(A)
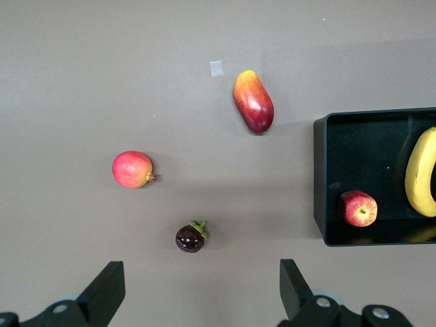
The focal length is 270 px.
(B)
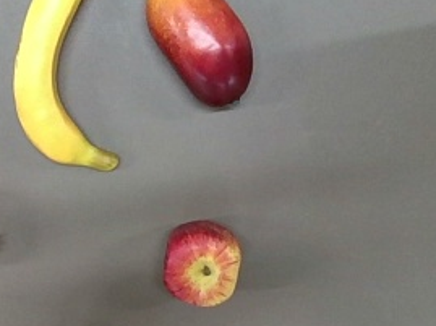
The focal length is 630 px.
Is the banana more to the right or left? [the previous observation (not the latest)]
right
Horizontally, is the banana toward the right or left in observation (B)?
left
